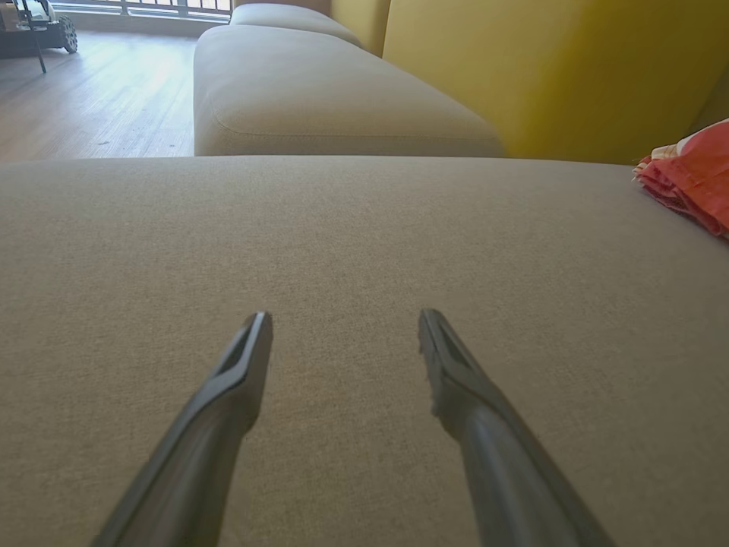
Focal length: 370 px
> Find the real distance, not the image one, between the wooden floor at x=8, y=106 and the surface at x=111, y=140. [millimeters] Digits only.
595
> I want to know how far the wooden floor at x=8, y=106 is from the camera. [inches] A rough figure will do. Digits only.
56
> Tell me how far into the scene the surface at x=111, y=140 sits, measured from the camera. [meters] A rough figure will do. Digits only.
1.31
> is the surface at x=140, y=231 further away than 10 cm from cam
Yes
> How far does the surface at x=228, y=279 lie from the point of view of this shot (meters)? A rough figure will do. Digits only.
0.22
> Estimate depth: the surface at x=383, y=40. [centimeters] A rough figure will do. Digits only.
159
